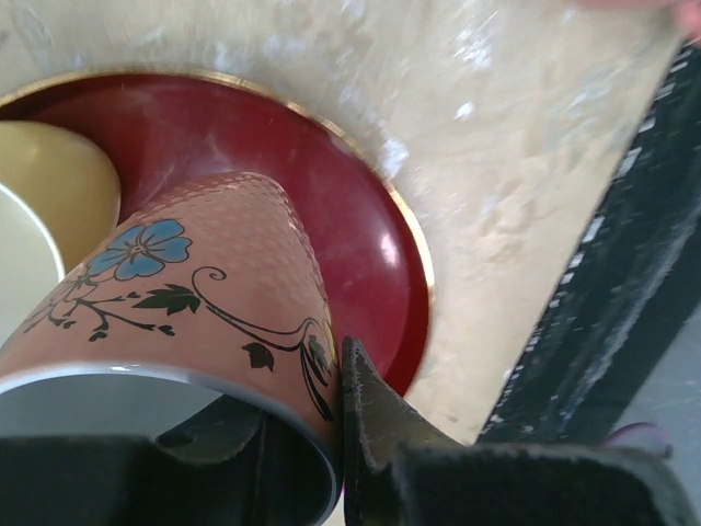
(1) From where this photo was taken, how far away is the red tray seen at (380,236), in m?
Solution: Estimated at 0.288 m.
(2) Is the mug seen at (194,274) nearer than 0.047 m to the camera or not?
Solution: no
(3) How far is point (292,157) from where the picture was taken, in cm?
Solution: I'd estimate 26.0 cm.
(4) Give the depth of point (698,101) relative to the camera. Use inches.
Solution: Roughly 10.8 in.
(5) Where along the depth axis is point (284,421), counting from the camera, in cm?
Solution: The depth is 9.3 cm.
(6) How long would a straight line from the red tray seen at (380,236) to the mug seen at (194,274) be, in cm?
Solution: Straight line: 19.3 cm.
